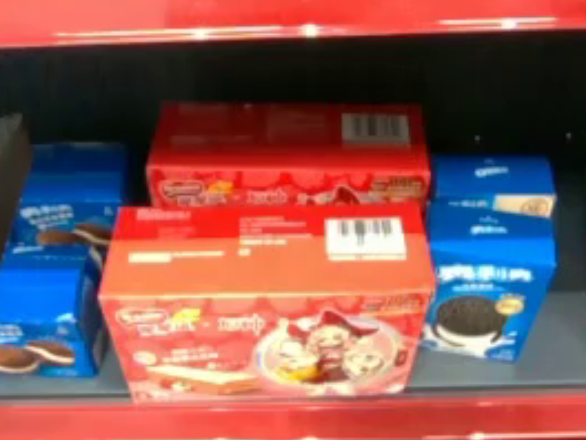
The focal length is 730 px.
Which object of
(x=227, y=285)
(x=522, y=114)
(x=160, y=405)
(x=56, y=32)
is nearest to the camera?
(x=56, y=32)

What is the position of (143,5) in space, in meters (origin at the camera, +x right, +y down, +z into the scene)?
(-0.065, -0.091, 0.306)

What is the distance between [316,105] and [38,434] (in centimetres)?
35.8

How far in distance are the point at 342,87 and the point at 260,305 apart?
284 mm

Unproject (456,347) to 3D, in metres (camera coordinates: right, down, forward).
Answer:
(0.132, 0.105, 0.620)

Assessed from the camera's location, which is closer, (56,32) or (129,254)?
(56,32)

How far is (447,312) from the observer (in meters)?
0.58

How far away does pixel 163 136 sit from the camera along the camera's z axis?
0.58 m

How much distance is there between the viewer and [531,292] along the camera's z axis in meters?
0.55

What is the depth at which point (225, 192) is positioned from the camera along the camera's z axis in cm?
57.8

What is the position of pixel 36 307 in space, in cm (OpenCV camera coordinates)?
(-19.7, 6.7, 55.2)

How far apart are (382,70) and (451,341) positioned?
0.829ft

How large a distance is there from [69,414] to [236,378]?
0.15m

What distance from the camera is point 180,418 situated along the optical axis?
1.970 ft

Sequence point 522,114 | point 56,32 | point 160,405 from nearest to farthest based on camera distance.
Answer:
point 56,32 < point 160,405 < point 522,114

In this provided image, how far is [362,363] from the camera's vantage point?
0.56m

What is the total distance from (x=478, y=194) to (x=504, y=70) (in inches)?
6.96

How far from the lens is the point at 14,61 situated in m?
0.67

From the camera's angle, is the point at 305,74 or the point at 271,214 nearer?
the point at 271,214

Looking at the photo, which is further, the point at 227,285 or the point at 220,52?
the point at 220,52

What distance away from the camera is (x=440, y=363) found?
0.62 meters

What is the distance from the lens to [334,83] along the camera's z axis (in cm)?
69.5

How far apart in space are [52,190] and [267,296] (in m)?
0.23
